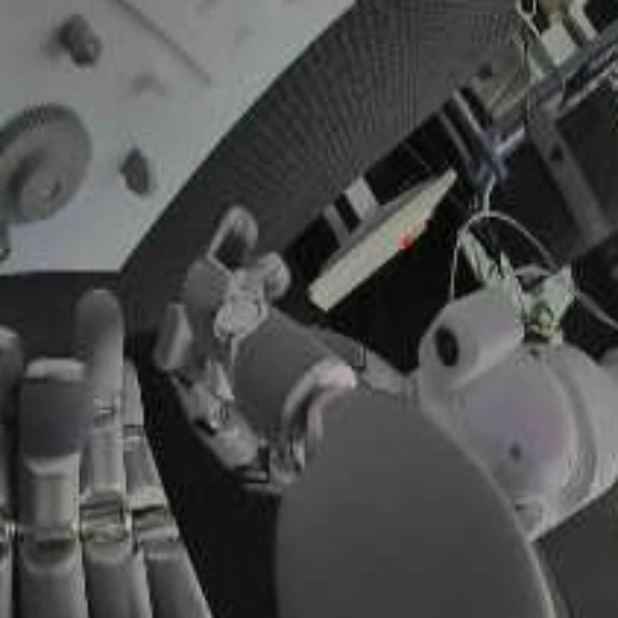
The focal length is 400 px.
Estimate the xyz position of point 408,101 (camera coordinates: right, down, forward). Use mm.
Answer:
(140, -229, 525)

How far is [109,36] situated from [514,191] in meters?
1.35

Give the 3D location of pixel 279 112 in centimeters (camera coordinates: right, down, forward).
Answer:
(-2.1, -13.8, 33.7)

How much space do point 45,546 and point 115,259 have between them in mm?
277

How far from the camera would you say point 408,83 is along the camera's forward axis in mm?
474

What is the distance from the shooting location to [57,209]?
0.18m

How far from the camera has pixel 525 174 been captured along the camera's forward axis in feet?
4.02

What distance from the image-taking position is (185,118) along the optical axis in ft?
0.82

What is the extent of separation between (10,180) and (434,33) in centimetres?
41.6

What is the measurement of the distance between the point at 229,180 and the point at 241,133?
5.9cm

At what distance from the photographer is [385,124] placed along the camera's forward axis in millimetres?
544

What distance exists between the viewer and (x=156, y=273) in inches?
16.44

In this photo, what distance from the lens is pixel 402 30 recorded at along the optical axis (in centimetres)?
35.7

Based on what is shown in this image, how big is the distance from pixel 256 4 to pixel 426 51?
289 mm

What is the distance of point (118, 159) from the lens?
9.02 inches

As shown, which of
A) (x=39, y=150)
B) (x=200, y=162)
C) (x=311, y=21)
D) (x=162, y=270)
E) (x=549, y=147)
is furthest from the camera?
(x=549, y=147)

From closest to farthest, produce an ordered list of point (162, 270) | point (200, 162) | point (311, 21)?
1. point (311, 21)
2. point (200, 162)
3. point (162, 270)

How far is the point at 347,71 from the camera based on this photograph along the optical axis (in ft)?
1.18

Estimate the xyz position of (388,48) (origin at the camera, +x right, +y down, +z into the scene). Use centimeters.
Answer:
(8.3, -20.7, 37.1)

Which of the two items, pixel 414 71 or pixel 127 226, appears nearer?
pixel 127 226

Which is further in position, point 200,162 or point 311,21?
point 200,162

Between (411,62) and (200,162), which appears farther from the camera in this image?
(411,62)

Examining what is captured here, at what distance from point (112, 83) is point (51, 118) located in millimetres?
38
